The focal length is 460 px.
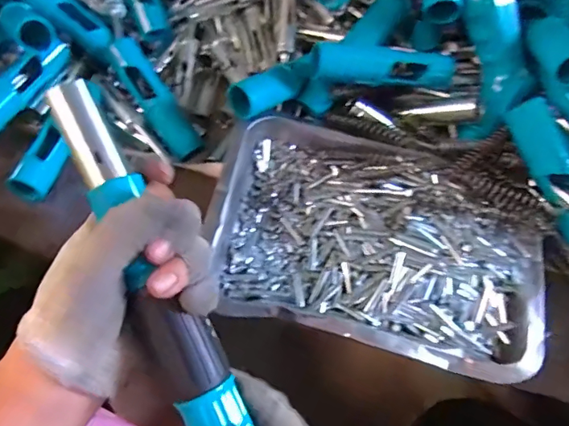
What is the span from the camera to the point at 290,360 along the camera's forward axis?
0.875 m

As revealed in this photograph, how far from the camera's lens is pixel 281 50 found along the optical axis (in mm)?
425

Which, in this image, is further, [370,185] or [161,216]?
[370,185]

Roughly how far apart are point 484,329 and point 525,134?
0.159 meters

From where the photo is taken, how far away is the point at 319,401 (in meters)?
0.857

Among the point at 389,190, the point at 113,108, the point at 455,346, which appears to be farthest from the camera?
the point at 113,108

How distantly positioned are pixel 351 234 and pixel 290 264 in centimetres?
5.4

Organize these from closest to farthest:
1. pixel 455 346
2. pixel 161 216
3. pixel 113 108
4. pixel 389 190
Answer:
1. pixel 161 216
2. pixel 455 346
3. pixel 389 190
4. pixel 113 108

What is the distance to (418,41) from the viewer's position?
0.433 metres

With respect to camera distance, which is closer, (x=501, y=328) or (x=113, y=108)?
(x=501, y=328)

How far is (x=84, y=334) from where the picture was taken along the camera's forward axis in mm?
218

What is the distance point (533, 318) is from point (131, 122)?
356 mm

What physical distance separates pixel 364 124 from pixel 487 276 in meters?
0.159

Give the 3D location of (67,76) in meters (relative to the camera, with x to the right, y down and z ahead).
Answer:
(-0.204, -0.128, 0.426)

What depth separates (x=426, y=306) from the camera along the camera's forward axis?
0.342 meters

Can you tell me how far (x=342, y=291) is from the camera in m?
0.350

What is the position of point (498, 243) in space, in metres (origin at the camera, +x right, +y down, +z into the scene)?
(0.165, 0.024, 0.365)

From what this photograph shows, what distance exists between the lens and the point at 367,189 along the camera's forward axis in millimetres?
383

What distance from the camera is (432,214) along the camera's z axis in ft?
1.196

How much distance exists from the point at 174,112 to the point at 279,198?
0.404ft

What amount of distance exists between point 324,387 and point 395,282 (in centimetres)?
58.6

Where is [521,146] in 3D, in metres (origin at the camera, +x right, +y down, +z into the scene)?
(0.191, -0.054, 0.382)

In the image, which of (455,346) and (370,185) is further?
(370,185)
